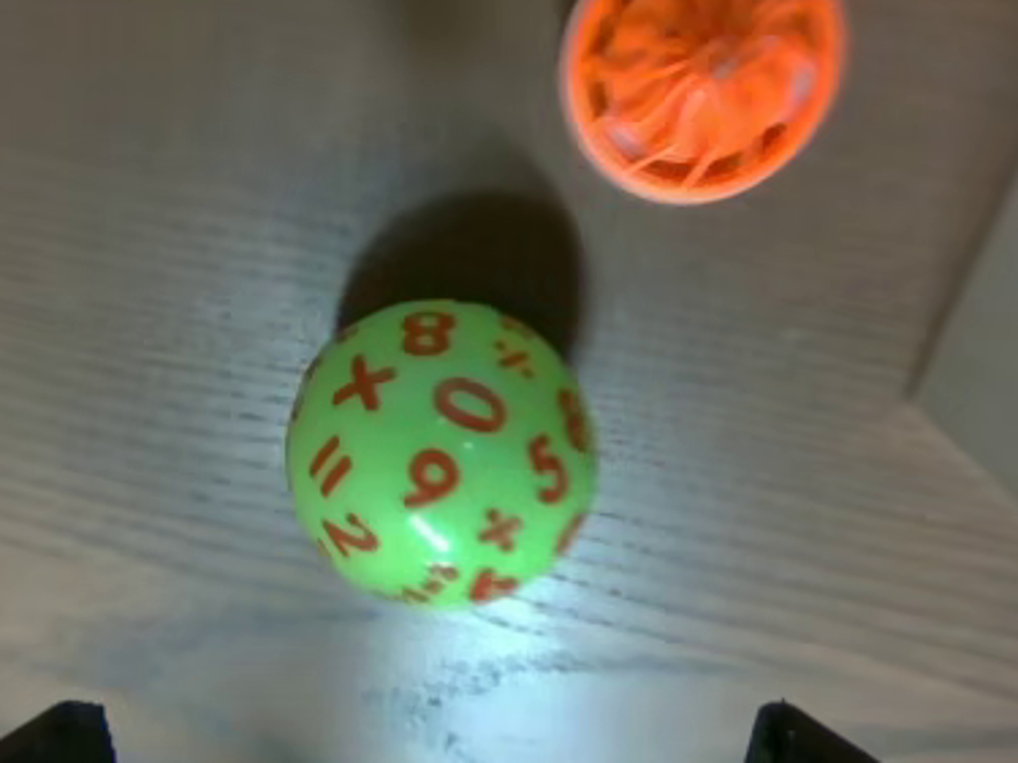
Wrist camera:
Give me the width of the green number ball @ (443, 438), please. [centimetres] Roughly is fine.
about 6 centimetres

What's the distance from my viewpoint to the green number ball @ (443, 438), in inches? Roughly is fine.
about 6 inches

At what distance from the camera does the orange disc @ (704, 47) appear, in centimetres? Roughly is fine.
about 16 centimetres

